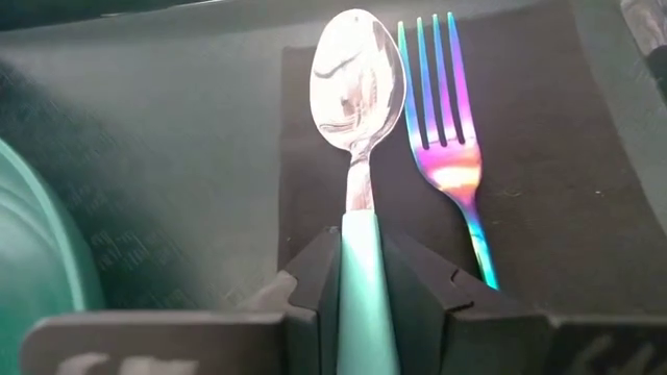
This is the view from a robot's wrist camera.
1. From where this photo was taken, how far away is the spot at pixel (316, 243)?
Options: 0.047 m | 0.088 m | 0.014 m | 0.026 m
0.088 m
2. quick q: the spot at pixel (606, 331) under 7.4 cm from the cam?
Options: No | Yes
Yes
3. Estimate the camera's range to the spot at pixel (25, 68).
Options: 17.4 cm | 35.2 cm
17.4 cm
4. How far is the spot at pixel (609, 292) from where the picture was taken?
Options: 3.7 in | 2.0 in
3.7 in
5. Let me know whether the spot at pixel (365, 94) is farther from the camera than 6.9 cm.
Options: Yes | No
Yes
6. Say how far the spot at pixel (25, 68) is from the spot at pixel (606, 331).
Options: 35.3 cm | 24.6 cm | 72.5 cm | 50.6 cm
24.6 cm
